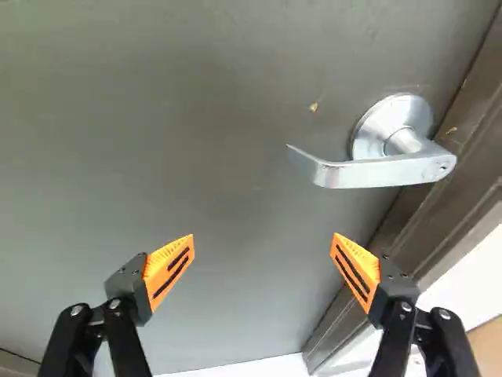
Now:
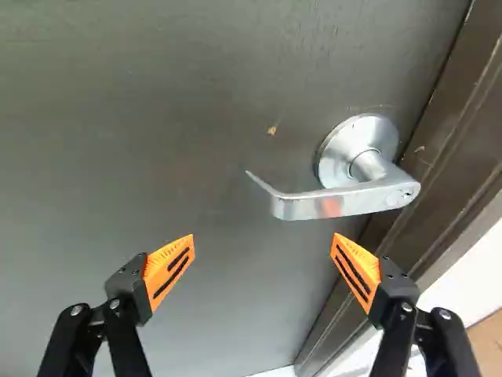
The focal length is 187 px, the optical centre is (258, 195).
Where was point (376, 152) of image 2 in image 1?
[411, 130]
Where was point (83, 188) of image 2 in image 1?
[137, 156]
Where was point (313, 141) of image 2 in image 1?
[349, 121]
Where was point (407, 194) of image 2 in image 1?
[443, 168]
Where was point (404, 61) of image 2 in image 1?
[442, 45]
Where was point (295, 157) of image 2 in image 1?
[331, 135]
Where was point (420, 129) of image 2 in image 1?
[452, 112]
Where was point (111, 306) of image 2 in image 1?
on the gripper
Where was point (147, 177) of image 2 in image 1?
[195, 148]
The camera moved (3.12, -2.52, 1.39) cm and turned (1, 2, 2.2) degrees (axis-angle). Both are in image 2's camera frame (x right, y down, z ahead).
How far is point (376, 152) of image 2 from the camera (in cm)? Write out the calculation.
Match in image 1: (411, 130)
Lens distortion: small
Without the rotation = (411, 130) rotated by (-1, -2, -2.2) degrees = (397, 130)
Disparity in y = 130 − 152 = -22 px
Pixels from centre = 130 − 195 = -65 px
Depth = (focal length × move down − pixels from centre × move ahead) ÷ disparity = (187 × (-2.52) − (-65) × 1.39) ÷ (-22) = (-471.24 − (-90.35)) ÷ (-22) = -380.89 ÷ (-22) = 17.3 cm
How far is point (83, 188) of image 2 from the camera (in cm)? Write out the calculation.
Match in image 1: (137, 156)
Lens distortion: small
Without the rotation = (137, 156) rotated by (-1, -2, -2.2) degrees = (127, 163)
Disparity in x = 127 − 83 = 44 px
Pixels from centre = 127 − 258 = -131 px
Depth = (focal length × move right − pixels from centre × move ahead) ÷ disparity = (187 × 3.12 − (-131) × 1.39) ÷ 44 = (583.44 − (-182.09)) ÷ 44 = 765.53 ÷ 44 = 17.4 cm
